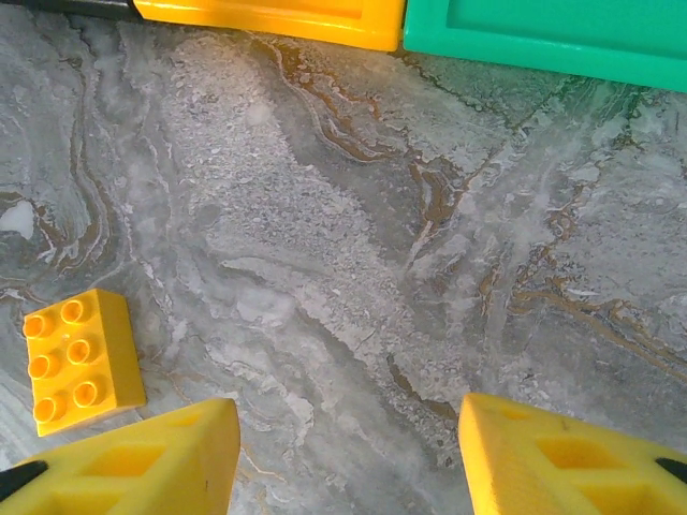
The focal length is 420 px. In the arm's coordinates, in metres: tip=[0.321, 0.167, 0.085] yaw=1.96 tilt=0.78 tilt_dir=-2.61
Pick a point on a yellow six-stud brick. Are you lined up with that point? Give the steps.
Yellow six-stud brick: pixel (81, 359)
Spot straight below the gripper: (373, 409)
Gap right in the image ≈ -0.108 m
Gap up in the image ≈ 0.018 m
Image right, in the arm's axes = (cos(yaw), sin(yaw)) = (cos(1.96), sin(1.96)) = (-0.379, 0.925)
Image up, in the arm's axes = (-sin(yaw), cos(yaw)) = (-0.925, -0.379)
Move = gap right × image right + gap up × image up = -0.108 × (-0.379, 0.925) + 0.018 × (-0.925, -0.379) = (0.024, -0.107) m
Goal = tip + move = (0.321, 0.167) + (0.024, -0.107) = (0.345, 0.060) m
Distance to move = √(0.024² + (-0.107)²) = 0.110 m
Lined up (within 0.02 m)? 0.110 ≥ 0.02, so no
